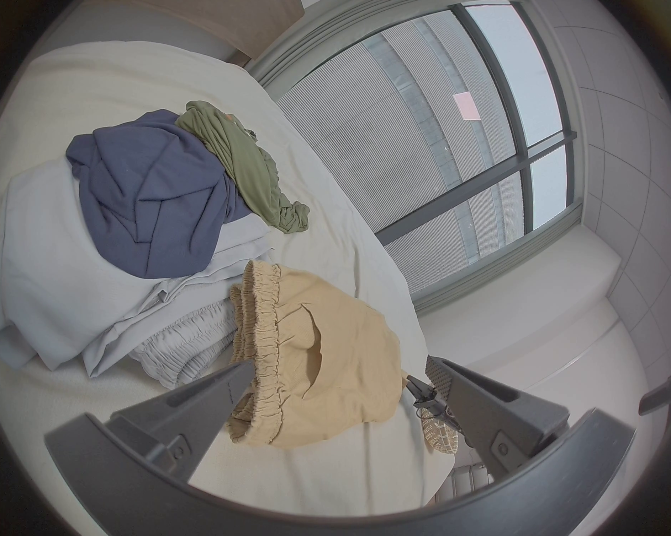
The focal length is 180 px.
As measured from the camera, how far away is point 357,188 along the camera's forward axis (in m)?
1.433

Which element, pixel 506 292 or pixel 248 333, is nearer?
pixel 248 333

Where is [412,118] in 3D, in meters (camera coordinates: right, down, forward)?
(0.564, -1.107, 1.062)

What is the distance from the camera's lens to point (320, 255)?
41.5cm

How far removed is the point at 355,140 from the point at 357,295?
1250 millimetres

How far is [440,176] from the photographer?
1.320 meters

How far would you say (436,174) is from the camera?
1321 millimetres

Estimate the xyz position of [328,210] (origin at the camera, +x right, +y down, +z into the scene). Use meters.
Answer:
(-0.025, -0.196, 0.610)

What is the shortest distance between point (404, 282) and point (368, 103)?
141.9 centimetres

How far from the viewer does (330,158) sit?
1.286m

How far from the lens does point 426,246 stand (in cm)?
167.9

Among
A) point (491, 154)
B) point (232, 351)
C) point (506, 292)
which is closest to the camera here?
point (232, 351)

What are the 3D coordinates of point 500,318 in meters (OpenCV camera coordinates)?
(1.715, 0.524, 1.467)

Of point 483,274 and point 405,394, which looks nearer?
point 405,394

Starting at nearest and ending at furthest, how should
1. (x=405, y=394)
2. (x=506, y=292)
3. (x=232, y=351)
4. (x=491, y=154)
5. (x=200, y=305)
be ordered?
(x=200, y=305)
(x=232, y=351)
(x=405, y=394)
(x=491, y=154)
(x=506, y=292)

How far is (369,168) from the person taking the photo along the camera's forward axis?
133.1cm

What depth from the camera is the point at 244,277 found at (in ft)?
0.511

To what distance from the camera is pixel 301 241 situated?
0.371 metres

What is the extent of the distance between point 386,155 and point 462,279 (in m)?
1.479

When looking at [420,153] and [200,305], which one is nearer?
[200,305]

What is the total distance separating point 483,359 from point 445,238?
129.0 cm

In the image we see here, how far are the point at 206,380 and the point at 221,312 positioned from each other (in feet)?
0.343

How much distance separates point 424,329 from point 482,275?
2.997 feet
